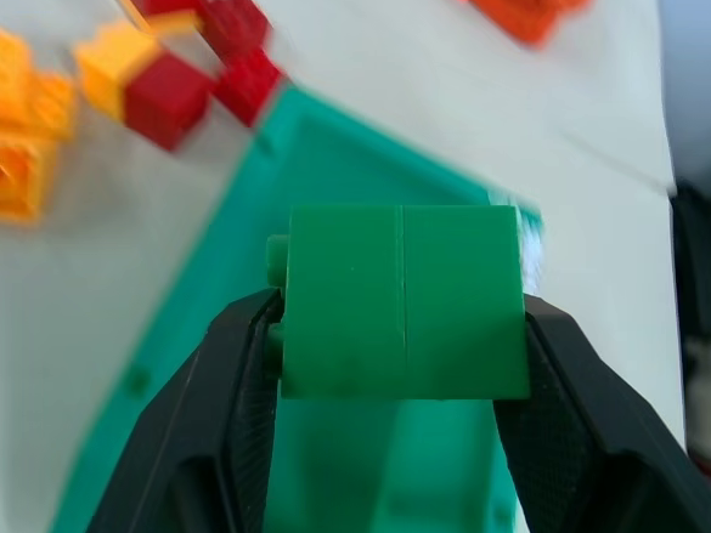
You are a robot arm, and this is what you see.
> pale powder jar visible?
nope
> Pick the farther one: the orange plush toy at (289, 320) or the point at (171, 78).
I don't see an orange plush toy.
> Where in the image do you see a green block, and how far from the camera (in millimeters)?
(399, 300), 82 mm
